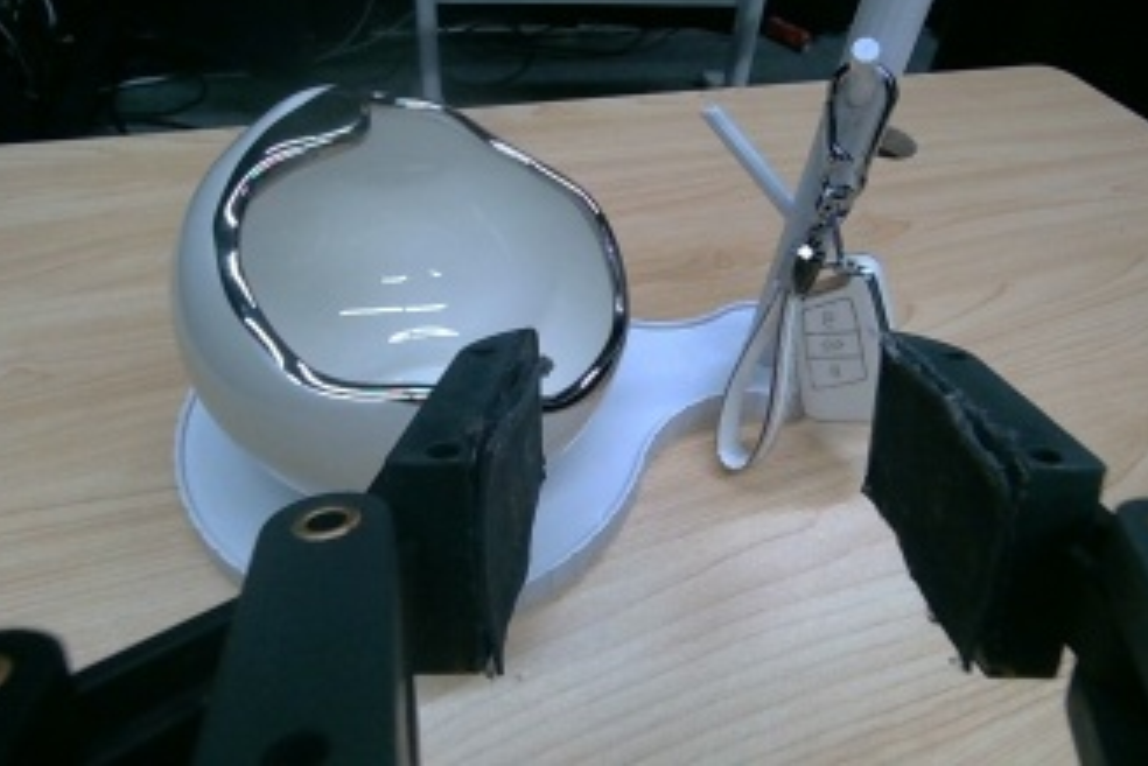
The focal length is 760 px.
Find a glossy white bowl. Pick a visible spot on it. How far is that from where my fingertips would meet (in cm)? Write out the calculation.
Where the fingertips would meet: pixel (702, 397), depth ≈ 11.4 cm
Glossy white bowl: pixel (386, 239), depth ≈ 27.6 cm
Forward = object depth - fingertip depth = 27.6 - 11.4 = 16.2 cm
Right of the fingertips ≈ -10.1 cm
Down from the fingertips ≈ -4.7 cm
Distance = sqrt(forward^2 + right^2 + down^2) = sqrt(16.2^2 + (-10.1)^2 + (-4.7)^2) = 19.7 cm
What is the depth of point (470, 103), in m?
1.776
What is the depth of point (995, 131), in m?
0.544
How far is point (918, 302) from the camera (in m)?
0.389
